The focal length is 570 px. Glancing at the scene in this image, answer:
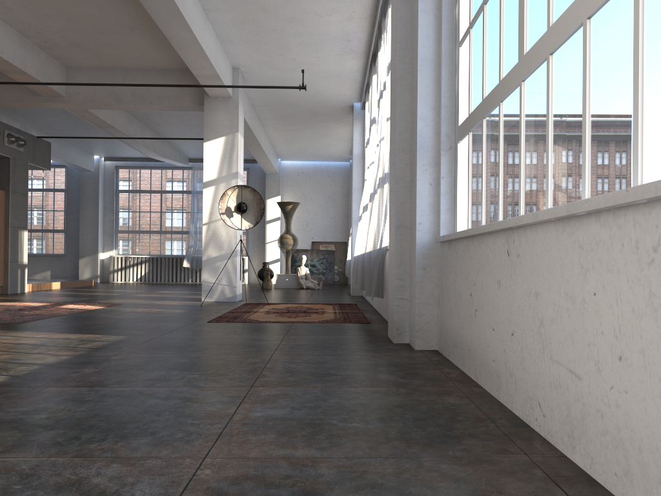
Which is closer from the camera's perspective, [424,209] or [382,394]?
[382,394]

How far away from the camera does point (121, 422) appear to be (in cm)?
234

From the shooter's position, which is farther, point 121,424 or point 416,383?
point 416,383

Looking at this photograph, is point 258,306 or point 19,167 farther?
point 19,167

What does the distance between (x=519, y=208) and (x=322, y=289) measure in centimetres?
1186

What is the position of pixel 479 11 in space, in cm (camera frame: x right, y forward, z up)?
(79, 364, 158)

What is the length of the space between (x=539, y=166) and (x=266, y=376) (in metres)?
1.89

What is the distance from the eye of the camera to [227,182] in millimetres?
9705

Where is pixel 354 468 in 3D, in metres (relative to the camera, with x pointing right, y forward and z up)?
(0.00, 1.83, -0.67)

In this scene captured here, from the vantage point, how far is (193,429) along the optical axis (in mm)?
2252

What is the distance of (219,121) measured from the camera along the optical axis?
9703mm

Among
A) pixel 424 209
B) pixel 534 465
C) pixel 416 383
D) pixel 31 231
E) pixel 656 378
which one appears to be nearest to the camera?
pixel 656 378

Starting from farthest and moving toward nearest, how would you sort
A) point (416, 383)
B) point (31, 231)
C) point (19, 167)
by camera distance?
1. point (31, 231)
2. point (19, 167)
3. point (416, 383)

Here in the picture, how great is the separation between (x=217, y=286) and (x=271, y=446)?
791 centimetres

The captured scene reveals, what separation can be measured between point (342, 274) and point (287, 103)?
302 inches

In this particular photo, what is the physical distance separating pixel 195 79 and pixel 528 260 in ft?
28.9

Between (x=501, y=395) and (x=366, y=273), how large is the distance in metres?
4.06

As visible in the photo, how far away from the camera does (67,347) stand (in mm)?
4343

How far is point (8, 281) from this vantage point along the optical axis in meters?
11.3

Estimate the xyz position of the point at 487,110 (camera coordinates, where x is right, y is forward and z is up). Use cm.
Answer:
(80, 343, 90)

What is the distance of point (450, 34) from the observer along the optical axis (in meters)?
4.34

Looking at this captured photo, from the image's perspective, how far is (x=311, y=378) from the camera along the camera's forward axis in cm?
326

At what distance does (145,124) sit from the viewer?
13.8 metres
